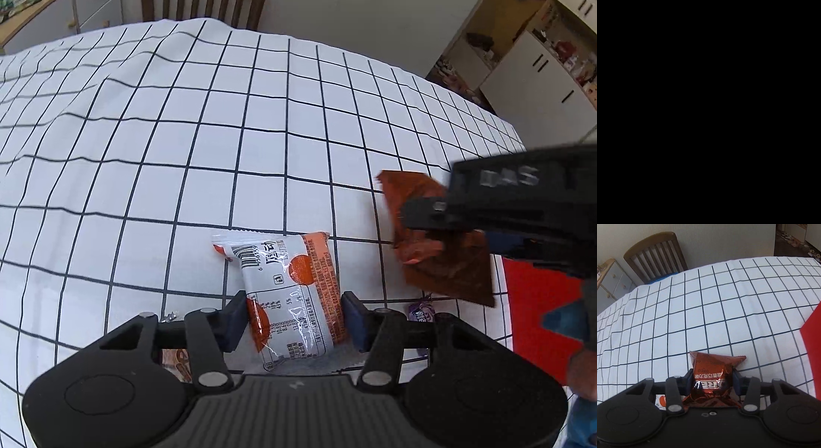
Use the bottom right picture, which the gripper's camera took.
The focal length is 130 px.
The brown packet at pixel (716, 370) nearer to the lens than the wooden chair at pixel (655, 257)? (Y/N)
Y
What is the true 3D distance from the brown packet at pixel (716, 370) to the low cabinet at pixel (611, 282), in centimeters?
The distance is about 94cm.
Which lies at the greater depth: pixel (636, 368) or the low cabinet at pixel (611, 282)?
The low cabinet at pixel (611, 282) is more distant.
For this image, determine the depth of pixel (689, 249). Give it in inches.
That's 31in.
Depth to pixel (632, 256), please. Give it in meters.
It's about 0.68m away.
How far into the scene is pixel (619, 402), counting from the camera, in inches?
It's about 2in away.
